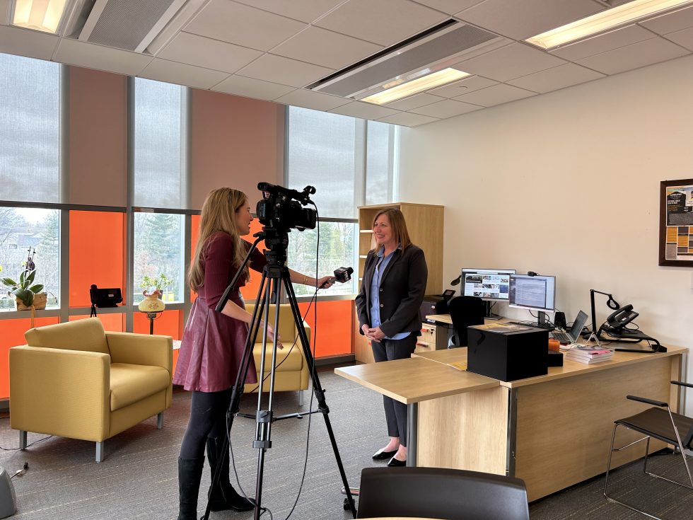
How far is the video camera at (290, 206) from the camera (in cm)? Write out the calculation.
Opposite edges: (256, 210), (315, 210)
True size ≈ 22.9 cm
Size in the image = 315 - 256 = 59 px
Focal length ≈ 500 px
Distance = focal length * true size / size in the image = 500 * 22.9 / 59 = 194.1 cm
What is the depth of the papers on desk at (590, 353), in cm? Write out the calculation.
Opposite edges: (565, 353), (613, 355)
True size ≈ 27.9 cm
Size in the image = sqrt((613 - 565)^2 + (355 - 353)^2) = 48 px
Distance = focal length * true size / size in the image = 500 * 27.9 / 48 = 290.6 cm
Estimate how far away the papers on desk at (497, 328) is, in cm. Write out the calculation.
Opposite edges: (468, 328), (533, 328)
True size ≈ 34.5 cm
Size in the image = 533 - 468 = 65 px
Distance = focal length * true size / size in the image = 500 * 34.5 / 65 = 265.4 cm
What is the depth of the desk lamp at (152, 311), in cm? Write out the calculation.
Opposite edges: (144, 290), (153, 334)
True size ≈ 38.6 cm
Size in the image = sqrt((153 - 144)^2 + (334 - 290)^2) = 45 px
Distance = focal length * true size / size in the image = 500 * 38.6 / 45 = 428.9 cm
